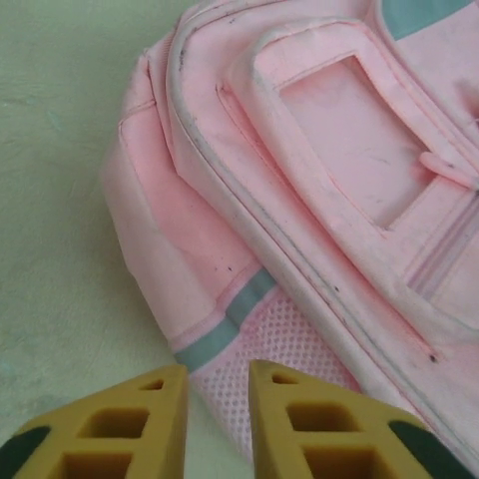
Measured along the approach axis, the fingertips are short of the grey trim strip at (199,353) by 1.4 inches.
Compared with the fingertips, the grey trim strip at (199,353) sits off to the side by 0.3 inches left.
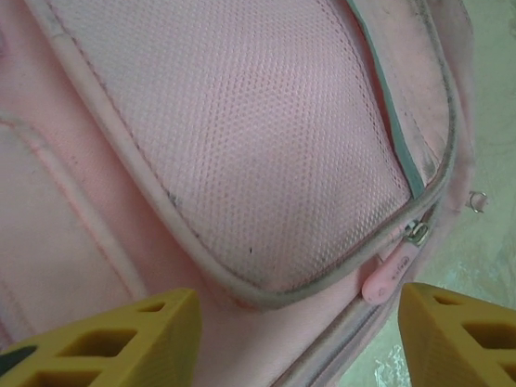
Measured along the approach axis, the fingertips are short of the pink backpack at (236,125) by 1.6 inches.
Compared with the fingertips, the pink backpack sits off to the side by 0.8 inches left.
